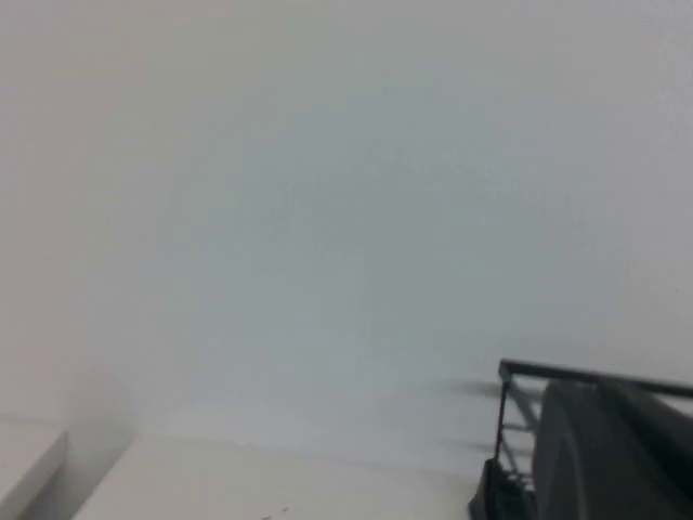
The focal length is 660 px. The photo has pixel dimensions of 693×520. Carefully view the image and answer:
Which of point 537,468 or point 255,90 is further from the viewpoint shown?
point 255,90

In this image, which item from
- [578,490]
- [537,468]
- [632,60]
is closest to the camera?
[578,490]

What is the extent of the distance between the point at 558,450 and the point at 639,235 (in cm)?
50.7

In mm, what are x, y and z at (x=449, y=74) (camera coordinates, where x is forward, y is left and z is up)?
(526, -85, 160)

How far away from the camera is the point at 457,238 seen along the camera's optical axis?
0.565 meters

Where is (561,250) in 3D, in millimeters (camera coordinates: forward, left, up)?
(563, -187, 20)

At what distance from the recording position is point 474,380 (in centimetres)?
60.1

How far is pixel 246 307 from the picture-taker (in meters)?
0.593

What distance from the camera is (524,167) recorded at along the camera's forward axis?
0.545 m

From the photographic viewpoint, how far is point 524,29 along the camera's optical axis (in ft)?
1.684

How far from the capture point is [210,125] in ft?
1.803

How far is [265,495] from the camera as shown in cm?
56.8

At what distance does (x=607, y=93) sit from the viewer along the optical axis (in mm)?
522

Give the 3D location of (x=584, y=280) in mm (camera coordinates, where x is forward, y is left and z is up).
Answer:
(570, -208, -5)

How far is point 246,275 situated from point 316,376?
115mm

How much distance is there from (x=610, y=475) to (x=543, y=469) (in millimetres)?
32

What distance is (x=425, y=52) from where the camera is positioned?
0.523 metres

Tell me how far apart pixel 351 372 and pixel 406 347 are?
0.185 ft

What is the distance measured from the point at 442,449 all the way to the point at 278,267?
0.232m

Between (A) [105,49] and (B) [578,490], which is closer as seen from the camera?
(B) [578,490]

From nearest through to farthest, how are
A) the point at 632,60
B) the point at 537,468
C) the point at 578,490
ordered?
the point at 578,490 → the point at 537,468 → the point at 632,60

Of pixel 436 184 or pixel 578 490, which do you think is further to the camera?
pixel 436 184

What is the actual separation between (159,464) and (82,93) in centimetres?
32.8
